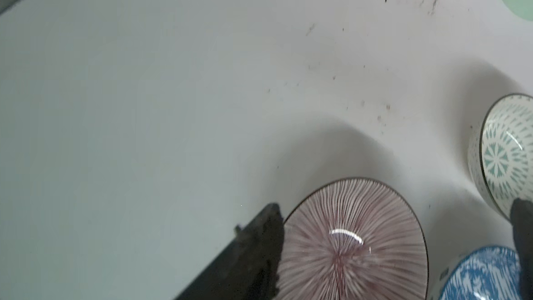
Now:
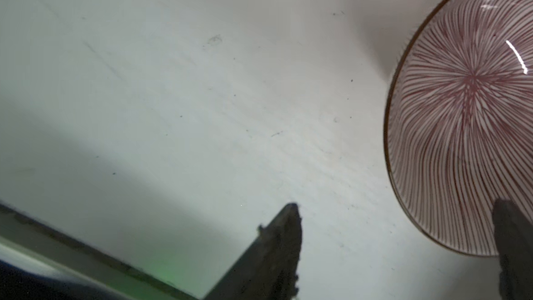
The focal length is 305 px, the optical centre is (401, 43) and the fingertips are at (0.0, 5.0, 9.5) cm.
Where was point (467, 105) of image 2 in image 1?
[339, 280]
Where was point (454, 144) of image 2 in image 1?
out of view
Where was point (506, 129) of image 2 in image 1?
[371, 286]
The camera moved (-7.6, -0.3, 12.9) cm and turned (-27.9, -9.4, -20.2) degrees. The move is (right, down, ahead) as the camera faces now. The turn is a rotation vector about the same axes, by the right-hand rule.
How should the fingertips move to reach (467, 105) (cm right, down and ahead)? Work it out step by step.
Match in image 1: (339, 280)
Lens distortion: small
Without the rotation = (339, 280) rotated by (27.9, 9.4, 20.2) degrees = (358, 76)
Shift in x = 358 - 467 = -109 px
Pixels from centre = 358 - 401 = -43 px
Depth = (focal length * move right - pixels from centre * move ahead) / shift = (305 * (-7.6) - (-43) * 12.9) / (-109) = (-2318 - (-554.7)) / (-109) = -1763.3 / (-109) = 16.2 cm
Right of the camera: about 3.5 cm
Down from the camera: about 3.1 cm
From the fingertips = (right, down, depth) - fingertips = (3.5, 3.1, 16.2) - (0.0, 5.0, 9.5) = (3.5, -1.9, 6.7) cm
Would the fingertips close on that exact spot? no
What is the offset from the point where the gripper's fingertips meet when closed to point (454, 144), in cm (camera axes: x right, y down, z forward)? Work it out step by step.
Match in image 1: out of view, so can't triangulate
Estimated depth: about 16.4 cm
Right of the camera: about 2.9 cm
Down from the camera: about 5.1 cm
From the fingertips = (right, down, depth) - fingertips = (2.9, 5.1, 16.4) - (0.0, 5.0, 9.5) = (2.9, 0.1, 6.9) cm
Would the fingertips close on that exact spot? no
